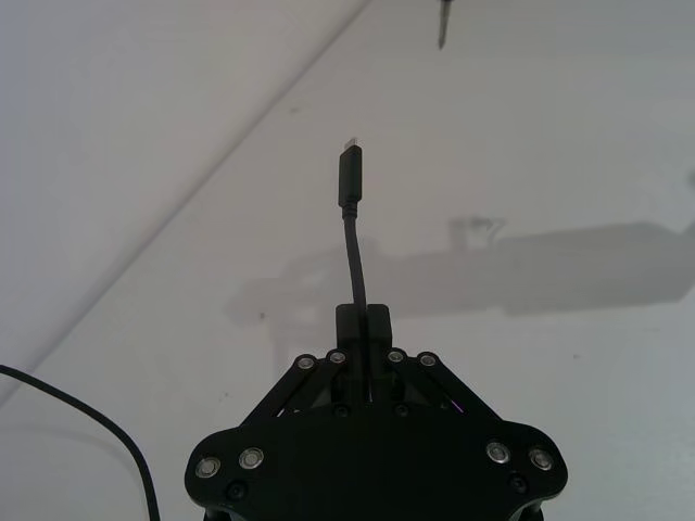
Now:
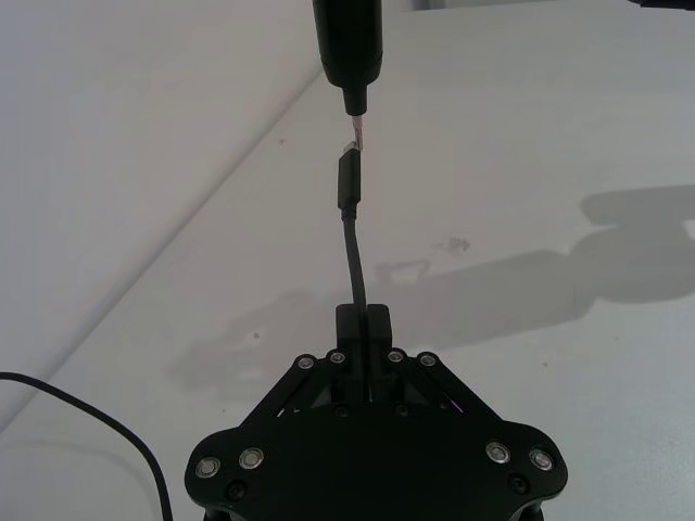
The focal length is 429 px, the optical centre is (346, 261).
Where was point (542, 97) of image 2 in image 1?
[572, 68]
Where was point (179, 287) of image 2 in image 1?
[183, 263]
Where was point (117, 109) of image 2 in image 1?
[117, 71]
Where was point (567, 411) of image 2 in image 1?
[597, 408]
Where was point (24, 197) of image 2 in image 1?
[17, 163]
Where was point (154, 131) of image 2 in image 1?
[157, 97]
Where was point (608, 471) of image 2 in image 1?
[644, 475]
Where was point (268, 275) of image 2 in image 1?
[276, 252]
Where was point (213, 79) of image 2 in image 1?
[220, 43]
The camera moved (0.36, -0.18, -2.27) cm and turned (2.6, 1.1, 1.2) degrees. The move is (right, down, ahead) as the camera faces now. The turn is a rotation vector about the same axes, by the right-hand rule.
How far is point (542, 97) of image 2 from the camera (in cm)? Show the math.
Same point in image 1: (572, 68)
Lens distortion: small
With the camera's turn undone = (572, 68) rotated by (-2.6, -1.1, -1.2) degrees = (554, 88)
Shift in x = 554 - 542 = 12 px
Pixels from centre = 554 - 346 = 208 px
Depth = (focal length * move right - pixels from centre * move ahead) / shift = (429 * 0.36 - 208 * (-2.27)) / 12 = (154.44 - (-472.16)) / 12 = 626.6 / 12 = 52.2 cm
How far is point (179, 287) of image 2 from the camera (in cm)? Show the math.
Same point in image 1: (183, 263)
Lens distortion: small
With the camera's turn undone = (183, 263) rotated by (-2.6, -1.1, -1.2) degrees = (174, 286)
Shift in x = 174 - 179 = -5 px, too small to triangulate
Depth by eye ~ 40.2 cm
